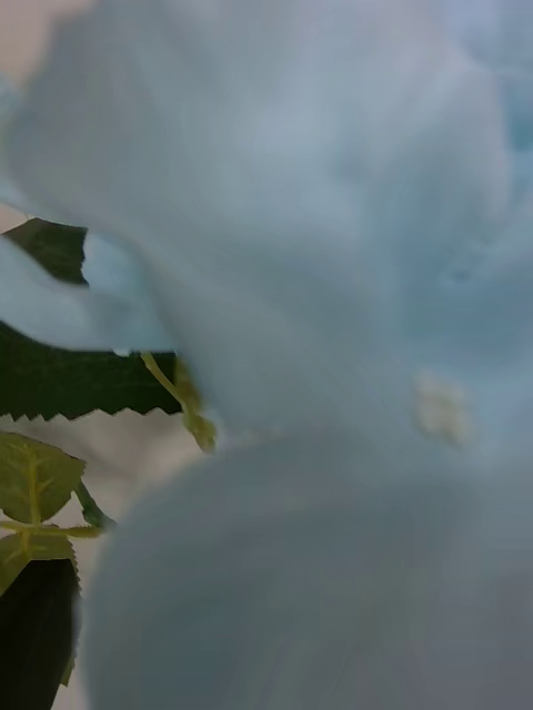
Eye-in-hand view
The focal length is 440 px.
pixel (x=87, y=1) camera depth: 11.5 centimeters
